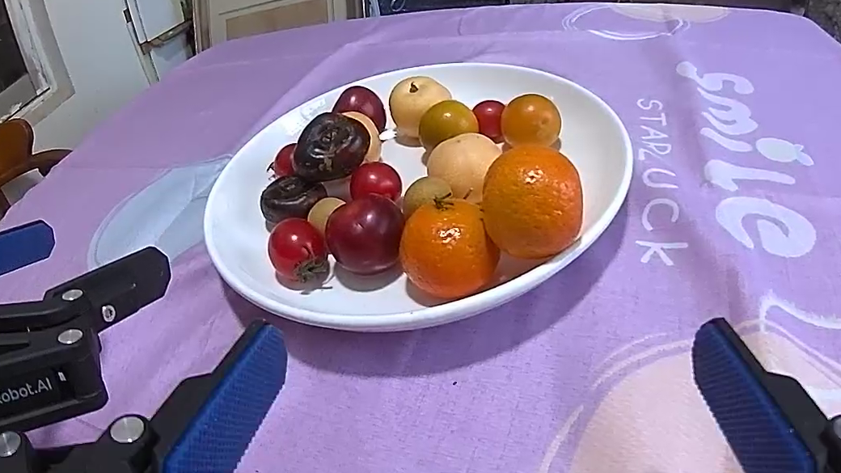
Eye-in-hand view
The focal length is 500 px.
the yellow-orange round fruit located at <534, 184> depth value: 198 millimeters
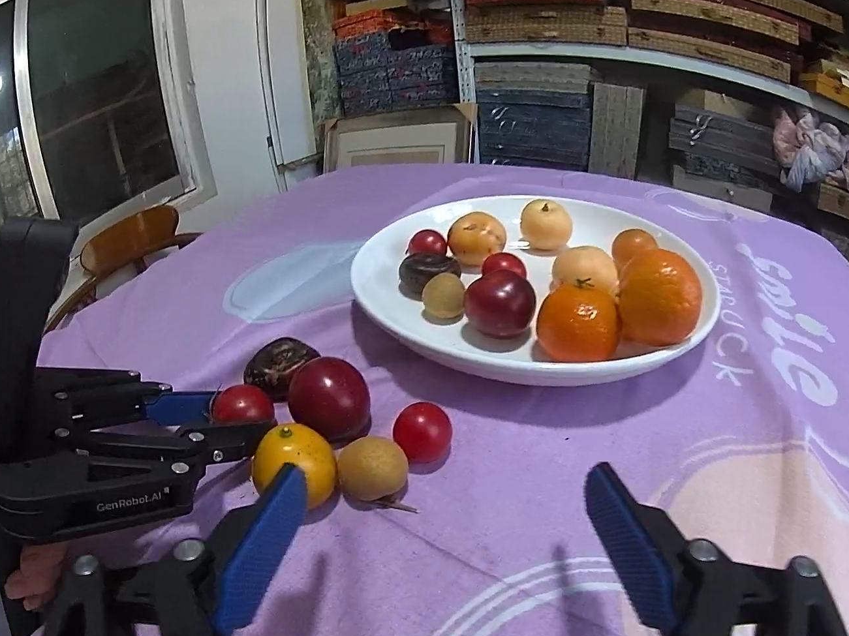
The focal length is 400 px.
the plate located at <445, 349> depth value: 185 millimeters
